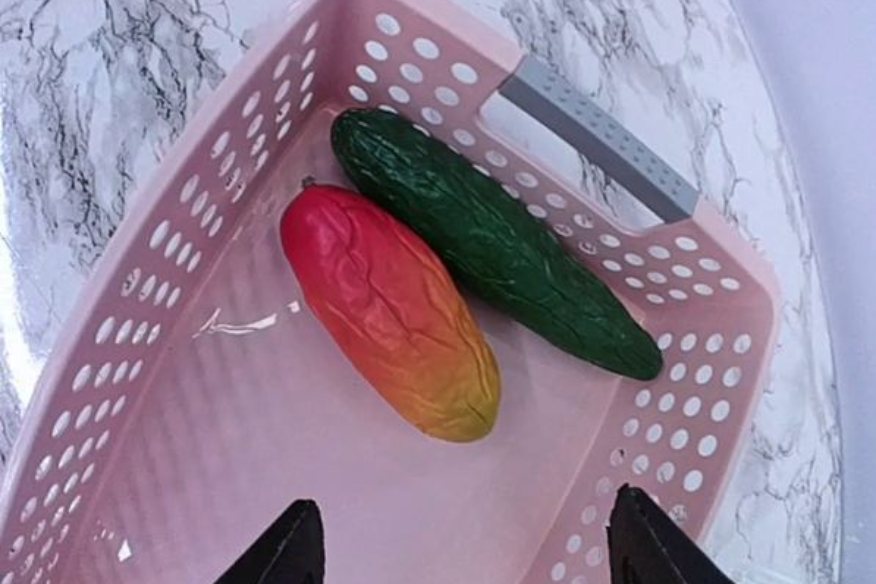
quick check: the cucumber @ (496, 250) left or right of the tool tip Right.
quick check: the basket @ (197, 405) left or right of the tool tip Left.
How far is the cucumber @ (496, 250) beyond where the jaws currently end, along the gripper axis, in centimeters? 11 cm.
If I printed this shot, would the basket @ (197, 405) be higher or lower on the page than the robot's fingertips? Higher.
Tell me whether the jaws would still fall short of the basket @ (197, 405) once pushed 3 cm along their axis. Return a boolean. True
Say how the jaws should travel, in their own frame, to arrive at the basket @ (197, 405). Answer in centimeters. Left: 10 cm, then down: 4 cm, then forward: 7 cm.
